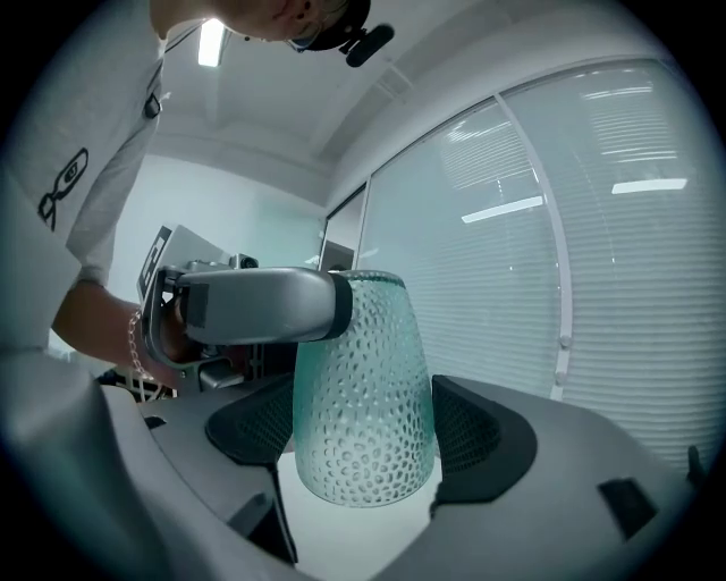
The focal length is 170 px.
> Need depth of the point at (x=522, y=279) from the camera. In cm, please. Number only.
43.0
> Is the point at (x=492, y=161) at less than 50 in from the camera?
yes
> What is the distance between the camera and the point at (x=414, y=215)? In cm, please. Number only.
87.6
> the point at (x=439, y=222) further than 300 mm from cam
yes
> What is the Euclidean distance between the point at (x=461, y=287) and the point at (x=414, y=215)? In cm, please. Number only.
49.8
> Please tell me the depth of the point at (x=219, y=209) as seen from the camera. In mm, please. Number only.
1476
